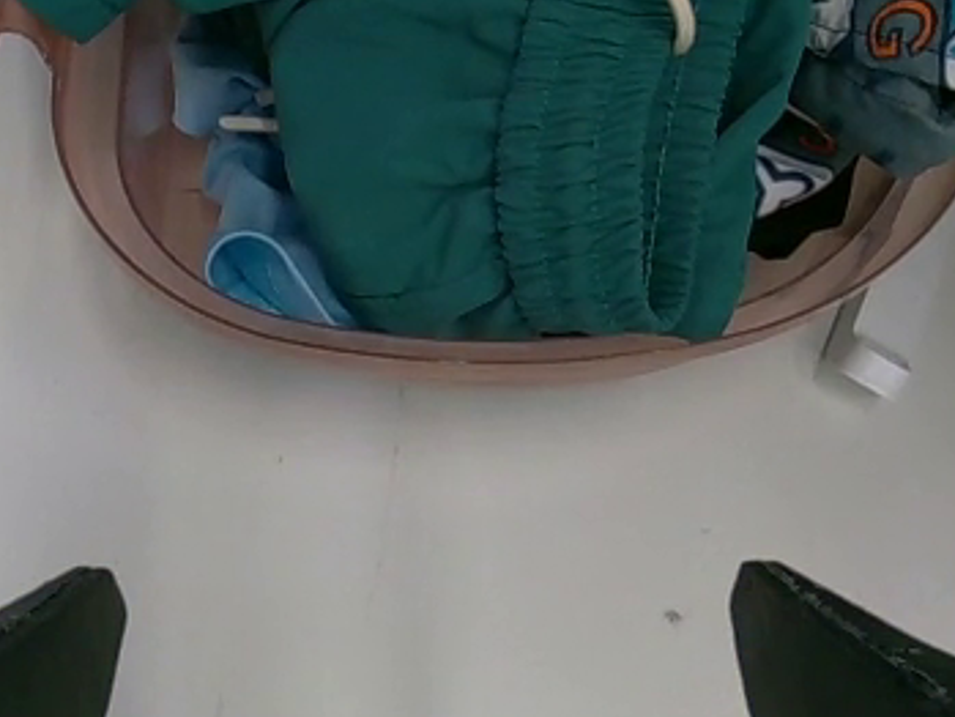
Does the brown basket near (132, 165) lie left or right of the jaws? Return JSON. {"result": "left"}
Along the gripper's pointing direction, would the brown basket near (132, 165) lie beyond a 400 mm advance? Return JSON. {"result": false}
